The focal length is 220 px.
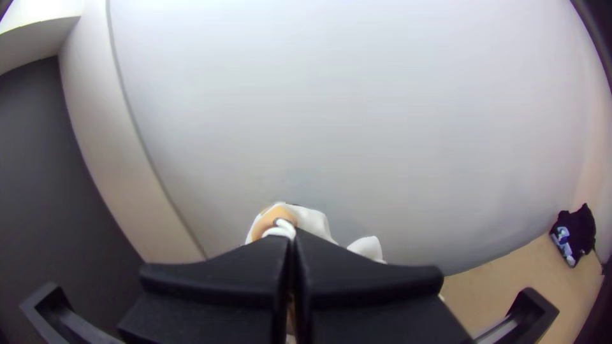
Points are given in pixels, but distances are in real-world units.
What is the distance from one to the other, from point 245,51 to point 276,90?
0.414 ft

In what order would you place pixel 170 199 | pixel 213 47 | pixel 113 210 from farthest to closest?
pixel 113 210, pixel 170 199, pixel 213 47

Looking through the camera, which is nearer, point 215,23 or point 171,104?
point 215,23

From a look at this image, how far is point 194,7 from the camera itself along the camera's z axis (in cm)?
41.3

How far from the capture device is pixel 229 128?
0.550 meters

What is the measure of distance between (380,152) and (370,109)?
0.351ft

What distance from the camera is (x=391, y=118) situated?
0.459m

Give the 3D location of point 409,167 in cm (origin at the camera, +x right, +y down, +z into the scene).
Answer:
(30.1, -2.1, 49.8)

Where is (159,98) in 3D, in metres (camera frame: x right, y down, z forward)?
(-0.394, -0.235, 0.549)

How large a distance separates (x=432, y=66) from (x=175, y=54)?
0.657m

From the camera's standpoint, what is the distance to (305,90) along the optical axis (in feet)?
1.551

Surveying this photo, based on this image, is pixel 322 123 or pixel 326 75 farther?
pixel 322 123

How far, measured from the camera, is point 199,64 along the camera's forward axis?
486 millimetres

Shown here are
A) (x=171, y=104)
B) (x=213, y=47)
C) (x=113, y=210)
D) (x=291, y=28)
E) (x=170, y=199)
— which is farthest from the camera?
(x=113, y=210)

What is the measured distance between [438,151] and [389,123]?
0.158 m

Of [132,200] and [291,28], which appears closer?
[291,28]

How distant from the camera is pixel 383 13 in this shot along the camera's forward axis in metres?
0.355

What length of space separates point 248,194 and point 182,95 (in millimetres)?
346

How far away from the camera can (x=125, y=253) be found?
0.915 metres

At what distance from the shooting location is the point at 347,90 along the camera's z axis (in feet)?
1.488

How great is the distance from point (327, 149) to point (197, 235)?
0.584 meters

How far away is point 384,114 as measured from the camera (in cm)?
45.9

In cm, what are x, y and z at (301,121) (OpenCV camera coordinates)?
(2.7, -12.8, 50.7)
